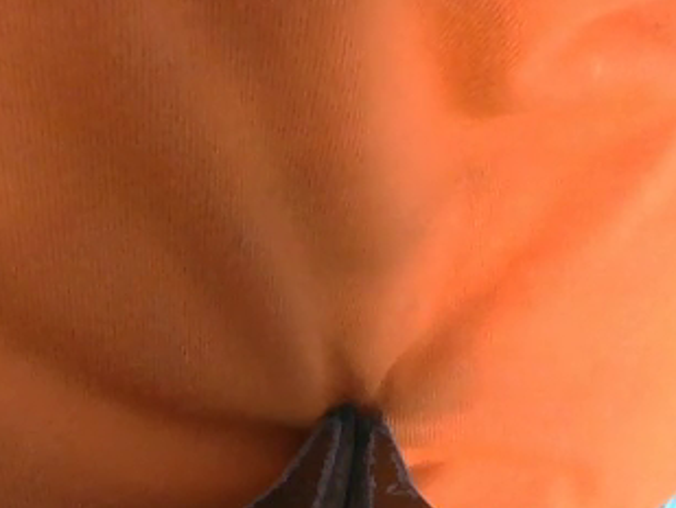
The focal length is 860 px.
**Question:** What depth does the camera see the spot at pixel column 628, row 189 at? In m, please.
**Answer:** 0.157 m

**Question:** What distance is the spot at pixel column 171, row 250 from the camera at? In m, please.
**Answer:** 0.109 m

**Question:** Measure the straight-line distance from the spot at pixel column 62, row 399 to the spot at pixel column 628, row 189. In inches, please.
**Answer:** 4.1 in

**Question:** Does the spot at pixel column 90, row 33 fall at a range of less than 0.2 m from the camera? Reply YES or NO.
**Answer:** YES

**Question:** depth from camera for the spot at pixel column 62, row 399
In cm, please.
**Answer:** 10.8 cm

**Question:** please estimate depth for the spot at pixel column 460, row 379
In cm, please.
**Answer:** 14.9 cm

